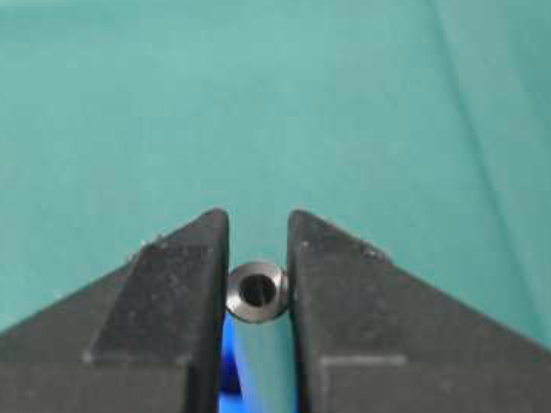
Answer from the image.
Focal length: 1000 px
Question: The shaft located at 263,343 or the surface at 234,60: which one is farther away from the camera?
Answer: the surface at 234,60

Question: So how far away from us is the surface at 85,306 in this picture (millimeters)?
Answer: 108 mm

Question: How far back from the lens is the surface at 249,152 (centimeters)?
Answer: 30.7 cm

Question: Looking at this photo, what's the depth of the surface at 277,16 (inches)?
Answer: 13.3 in

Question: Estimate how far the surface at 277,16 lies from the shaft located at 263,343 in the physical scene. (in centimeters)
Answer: 19.8 cm

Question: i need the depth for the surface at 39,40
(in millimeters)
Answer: 331 mm

